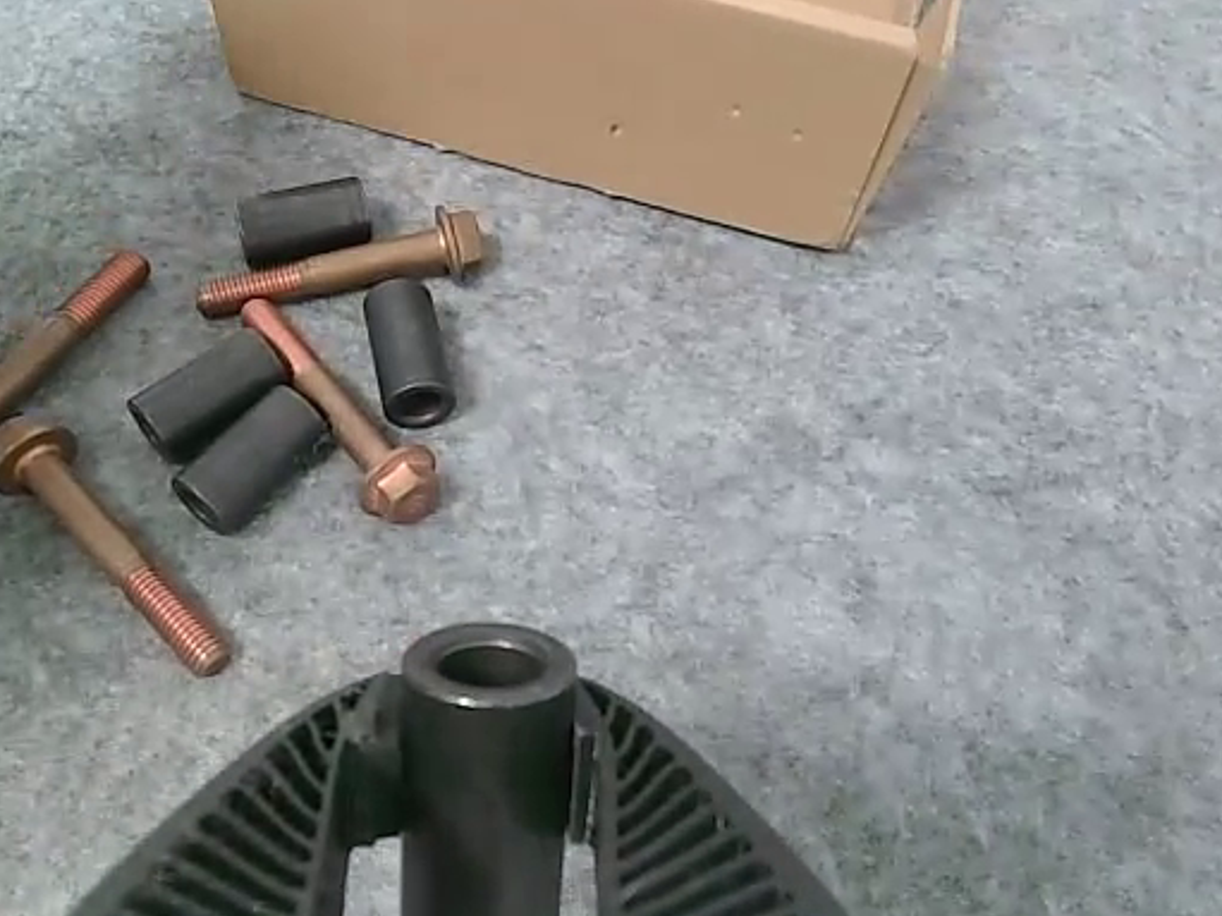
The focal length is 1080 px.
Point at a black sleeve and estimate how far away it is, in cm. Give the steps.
Pixel: (486, 843)
Edges: (400, 801), (570, 801)
Size in the image = 570 - 400 = 170 px
True size ≈ 1.9 cm
Distance from the camera = focal length · true size / size in the image = 1080 · 1.9 / 170 = 12.1 cm
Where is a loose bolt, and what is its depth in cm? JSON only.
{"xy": [118, 544], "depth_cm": 23.9}
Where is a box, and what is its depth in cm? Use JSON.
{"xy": [570, 56], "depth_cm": 26.5}
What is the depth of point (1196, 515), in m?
0.27
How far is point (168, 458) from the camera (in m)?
0.26
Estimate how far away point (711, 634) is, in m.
0.25
